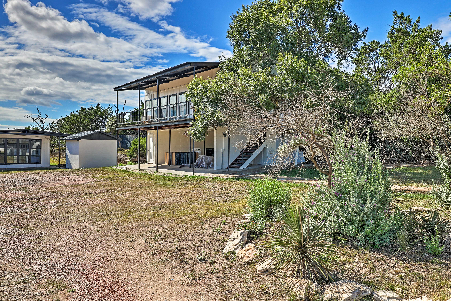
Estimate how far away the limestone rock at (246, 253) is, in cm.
397.3
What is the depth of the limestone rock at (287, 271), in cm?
338.9
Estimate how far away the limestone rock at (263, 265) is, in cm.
351.4
